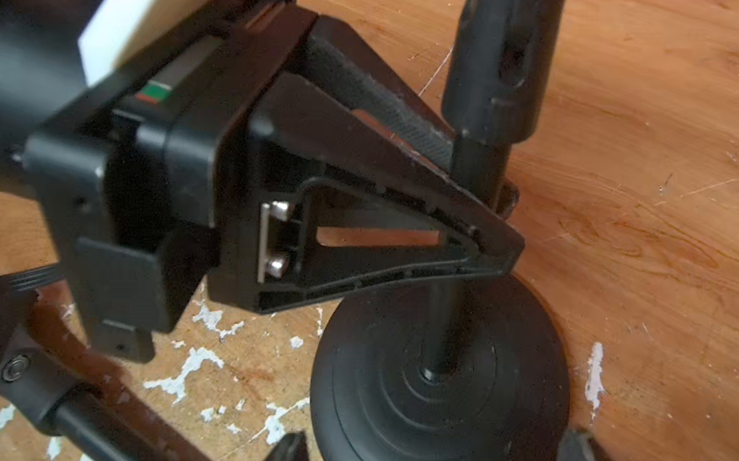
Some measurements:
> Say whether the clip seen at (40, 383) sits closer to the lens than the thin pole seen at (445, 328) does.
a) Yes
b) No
b) No
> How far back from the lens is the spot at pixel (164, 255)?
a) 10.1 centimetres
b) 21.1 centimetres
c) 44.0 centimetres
a) 10.1 centimetres
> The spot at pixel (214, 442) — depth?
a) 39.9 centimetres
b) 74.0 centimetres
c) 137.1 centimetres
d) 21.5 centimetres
d) 21.5 centimetres
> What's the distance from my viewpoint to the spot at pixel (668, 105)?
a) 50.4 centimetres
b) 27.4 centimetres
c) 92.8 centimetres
b) 27.4 centimetres
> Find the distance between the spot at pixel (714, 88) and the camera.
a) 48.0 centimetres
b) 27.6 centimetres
b) 27.6 centimetres
